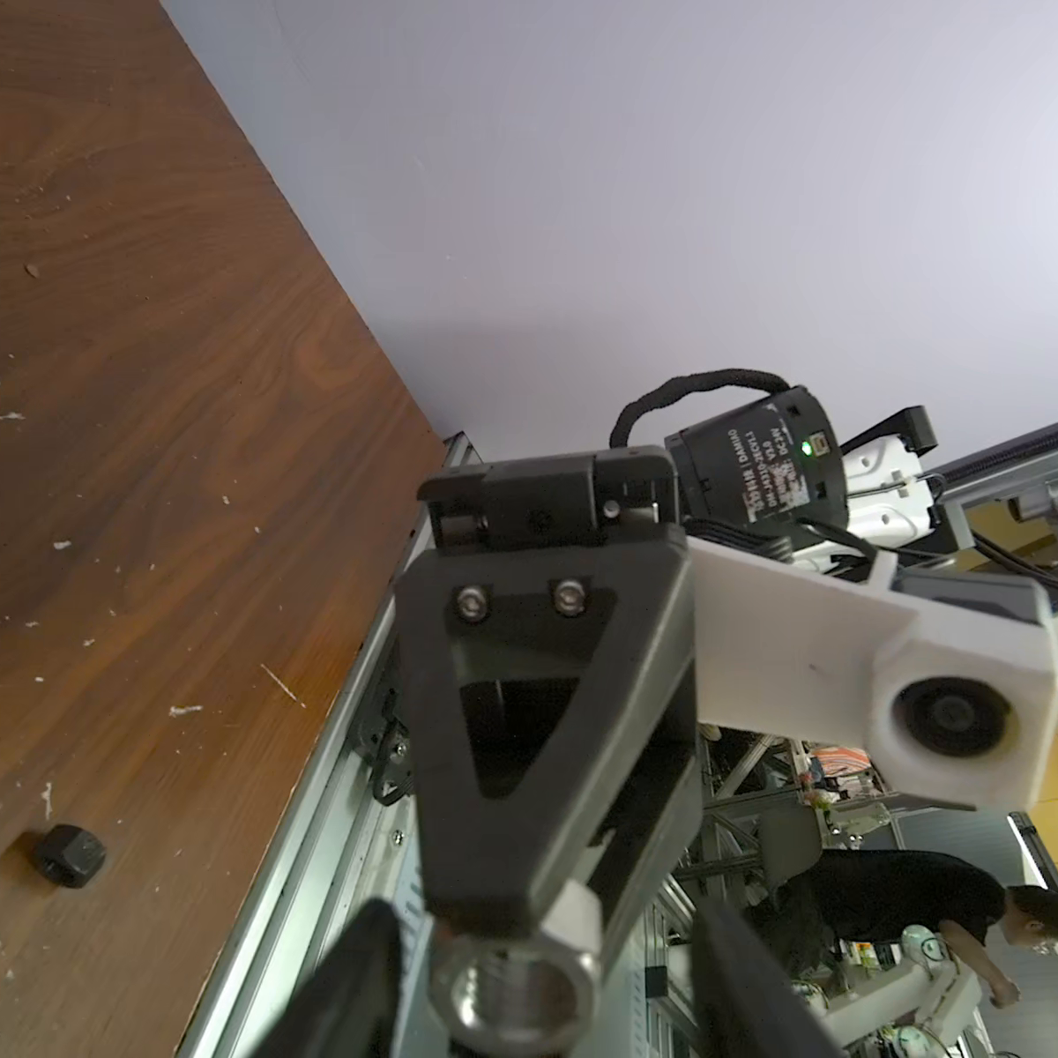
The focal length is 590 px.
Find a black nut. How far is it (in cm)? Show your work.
Location: (70, 853)
Endpoints: (42, 837), (95, 873)
Size in pixels = sqrt((95 - 42)^2 + (873 - 837)^2) = 64 px
Real size: about 2.4 cm
Depth = focal length * real size / size in pixels = 590 * 2.4 / 64 = 22.1 cm
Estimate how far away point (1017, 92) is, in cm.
44.0
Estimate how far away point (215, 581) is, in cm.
33.5
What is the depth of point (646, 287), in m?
0.546
